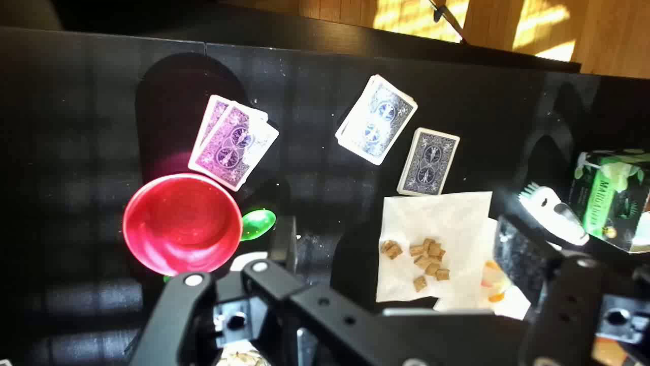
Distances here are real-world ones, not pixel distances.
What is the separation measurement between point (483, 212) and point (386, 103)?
221 mm

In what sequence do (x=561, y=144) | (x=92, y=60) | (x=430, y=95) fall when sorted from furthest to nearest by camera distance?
(x=561, y=144) > (x=430, y=95) > (x=92, y=60)

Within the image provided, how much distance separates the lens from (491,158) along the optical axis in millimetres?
514

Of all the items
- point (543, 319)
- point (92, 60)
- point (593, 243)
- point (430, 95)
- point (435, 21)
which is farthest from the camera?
point (435, 21)

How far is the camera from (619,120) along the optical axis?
54.1 cm

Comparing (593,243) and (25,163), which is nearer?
(25,163)

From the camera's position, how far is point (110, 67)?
1.261 feet

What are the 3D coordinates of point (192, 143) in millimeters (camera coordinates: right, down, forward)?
(-154, -49, 424)

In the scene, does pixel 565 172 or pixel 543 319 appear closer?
pixel 543 319

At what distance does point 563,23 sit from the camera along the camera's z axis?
1286 millimetres

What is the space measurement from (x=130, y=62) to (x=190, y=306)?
0.372 meters

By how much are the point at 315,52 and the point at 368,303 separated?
353 mm

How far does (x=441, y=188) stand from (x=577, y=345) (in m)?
0.451

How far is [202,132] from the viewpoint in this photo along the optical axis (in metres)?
0.422

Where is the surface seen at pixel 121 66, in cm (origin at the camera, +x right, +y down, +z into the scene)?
(-21.4, -12.3, 38.6)

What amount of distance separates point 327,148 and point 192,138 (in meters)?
0.157

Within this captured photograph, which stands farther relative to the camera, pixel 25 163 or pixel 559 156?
pixel 559 156

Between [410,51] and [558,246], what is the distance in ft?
1.255

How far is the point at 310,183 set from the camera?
46.8 centimetres

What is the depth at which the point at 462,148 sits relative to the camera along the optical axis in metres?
0.500

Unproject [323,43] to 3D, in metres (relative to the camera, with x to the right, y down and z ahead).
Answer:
(-0.005, -0.179, 0.467)

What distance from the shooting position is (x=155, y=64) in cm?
39.2

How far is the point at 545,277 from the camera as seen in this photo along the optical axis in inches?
4.95
